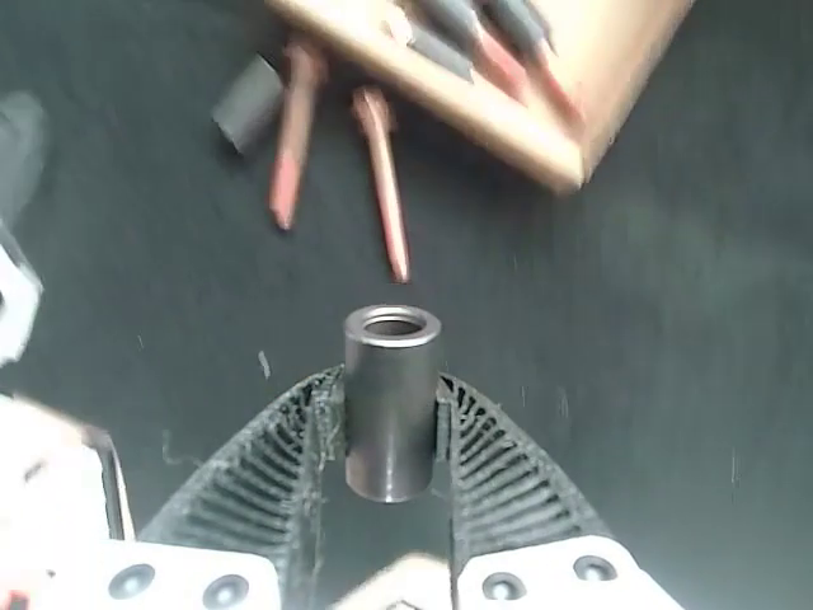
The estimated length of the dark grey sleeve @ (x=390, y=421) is 4.2 centimeters.
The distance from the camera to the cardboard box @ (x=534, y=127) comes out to 24.0 centimeters.
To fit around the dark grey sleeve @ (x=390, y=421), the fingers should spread 1.9 centimeters.
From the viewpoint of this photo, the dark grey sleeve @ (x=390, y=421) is 11.7 centimeters away.
